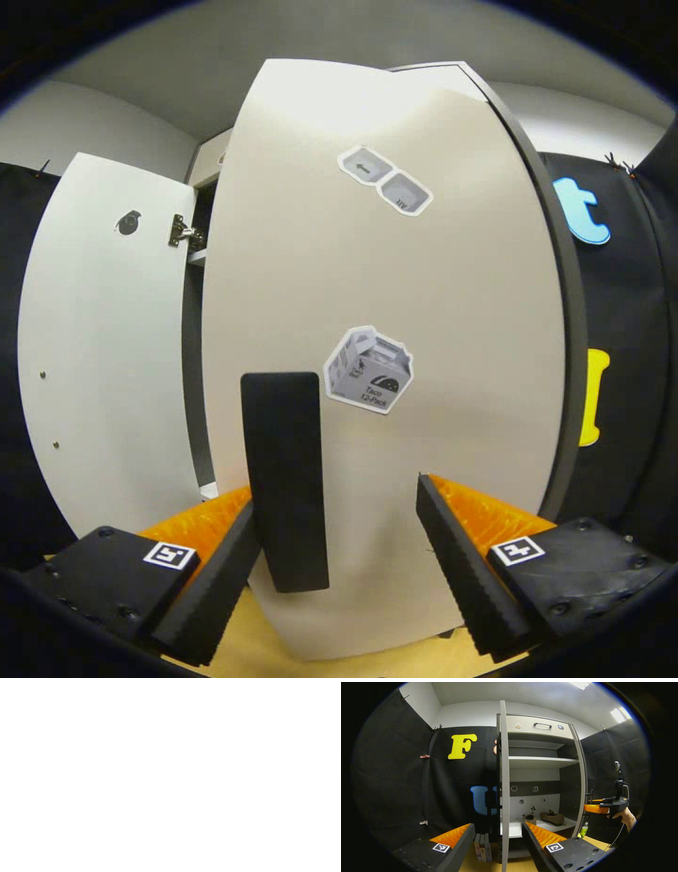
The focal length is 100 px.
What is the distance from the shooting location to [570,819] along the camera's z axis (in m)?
0.571

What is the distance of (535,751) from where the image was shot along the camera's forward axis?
0.784 m

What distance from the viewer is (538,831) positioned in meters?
0.115

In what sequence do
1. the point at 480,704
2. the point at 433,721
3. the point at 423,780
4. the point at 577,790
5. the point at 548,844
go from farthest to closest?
the point at 480,704
the point at 433,721
the point at 423,780
the point at 577,790
the point at 548,844

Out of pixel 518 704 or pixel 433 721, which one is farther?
pixel 518 704

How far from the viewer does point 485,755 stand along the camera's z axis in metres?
0.915

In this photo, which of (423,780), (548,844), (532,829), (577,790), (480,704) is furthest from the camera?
(480,704)

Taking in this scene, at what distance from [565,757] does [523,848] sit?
0.791 m

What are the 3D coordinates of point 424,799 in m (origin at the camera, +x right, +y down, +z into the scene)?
(-0.791, 0.247, 0.673)

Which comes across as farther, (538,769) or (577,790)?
(538,769)

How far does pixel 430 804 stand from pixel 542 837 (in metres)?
1.001

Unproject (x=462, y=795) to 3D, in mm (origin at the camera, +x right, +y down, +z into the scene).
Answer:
(-410, 185, 808)

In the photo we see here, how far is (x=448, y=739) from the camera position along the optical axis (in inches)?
33.44

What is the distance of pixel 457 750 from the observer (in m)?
0.849

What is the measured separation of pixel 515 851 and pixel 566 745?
0.910 metres

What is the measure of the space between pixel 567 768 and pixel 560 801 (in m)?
0.300

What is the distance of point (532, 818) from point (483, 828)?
1.622 ft

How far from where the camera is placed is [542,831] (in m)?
0.111

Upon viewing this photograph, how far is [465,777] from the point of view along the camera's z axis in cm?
83.7

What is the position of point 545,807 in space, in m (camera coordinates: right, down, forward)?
(0.296, 0.278, 0.742)

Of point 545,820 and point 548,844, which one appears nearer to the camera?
point 548,844

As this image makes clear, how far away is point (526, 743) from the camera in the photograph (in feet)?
2.220

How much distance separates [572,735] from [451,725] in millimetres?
1453
